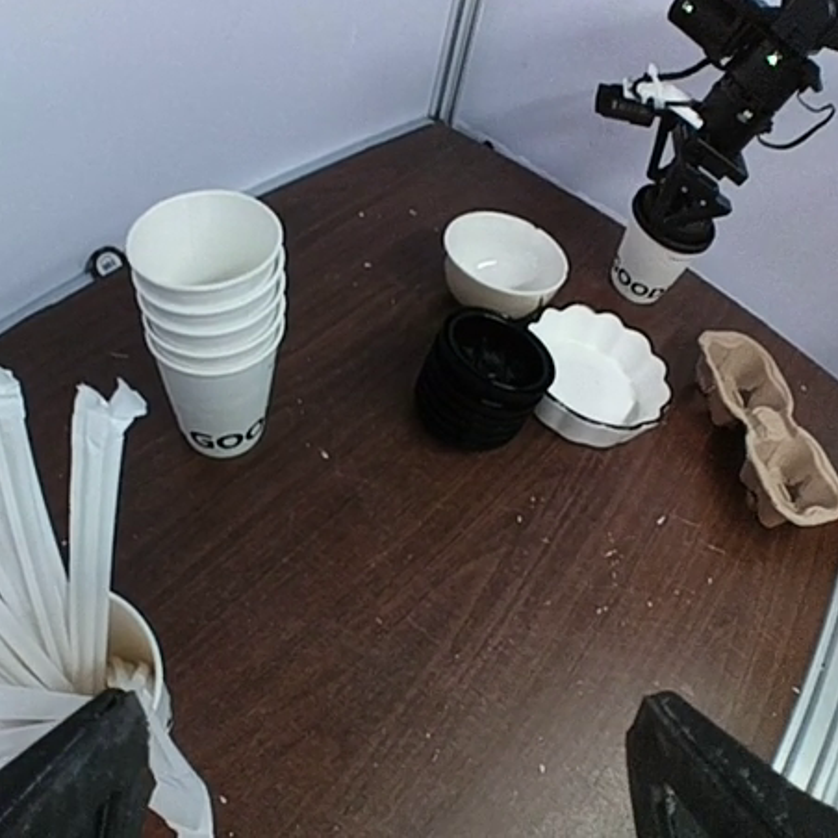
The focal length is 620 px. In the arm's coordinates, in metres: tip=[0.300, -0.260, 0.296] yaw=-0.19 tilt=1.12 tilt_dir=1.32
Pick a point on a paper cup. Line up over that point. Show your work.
Paper cup: pixel (204, 249)
Spot straight below the gripper: (322, 812)
Error right in the picture ≈ -0.098 m
Error up in the picture ≈ 0.283 m
Picture right, in the arm's axes = (cos(yaw), sin(yaw)) = (cos(-0.19), sin(-0.19)) = (0.982, -0.189)
Picture up, in the arm's axes = (-sin(yaw), cos(yaw)) = (0.189, 0.982)
Move = error right × picture right + error up × picture up = -0.098 × (0.982, -0.189) + 0.283 × (0.189, 0.982) = (-0.043, 0.296) m
New position = tip + move = (0.300, -0.260) + (-0.043, 0.296) = (0.257, 0.036) m
Distance to move = √((-0.043)² + 0.296²) = 0.299 m
Lined up before the move (within 0.02 m)? 0.299 ≥ 0.02, so no
